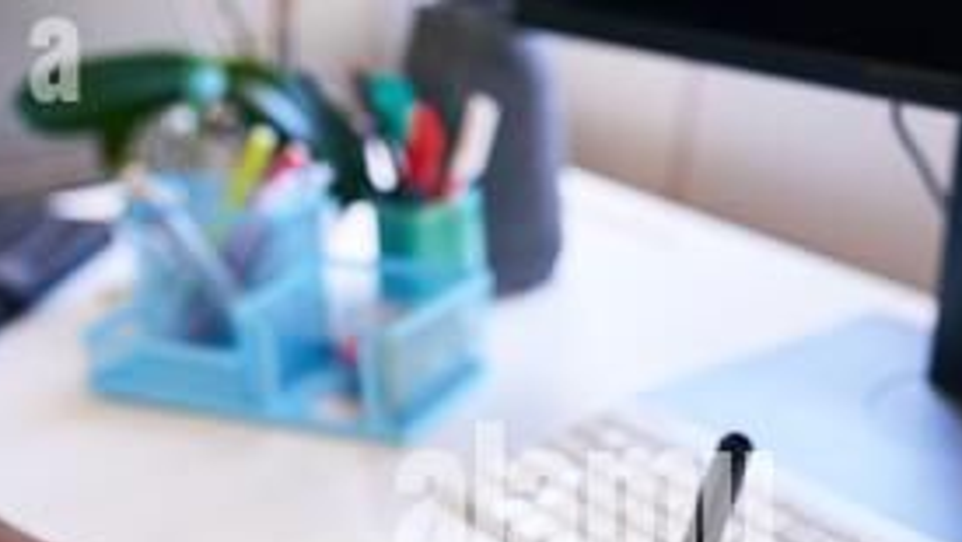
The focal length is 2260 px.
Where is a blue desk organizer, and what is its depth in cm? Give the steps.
Pixel: (302, 340)
Opposite edges: (89, 337), (484, 340)
Apparent size = sqrt((484 - 89)^2 + (340 - 337)^2) = 395 px
Physical size ≈ 16.8 cm
Distance from the camera = focal length * physical size / apparent size = 2260 * 16.8 / 395 = 96.1 cm
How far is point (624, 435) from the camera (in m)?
0.88
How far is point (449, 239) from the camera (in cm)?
97.2
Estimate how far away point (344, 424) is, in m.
0.93
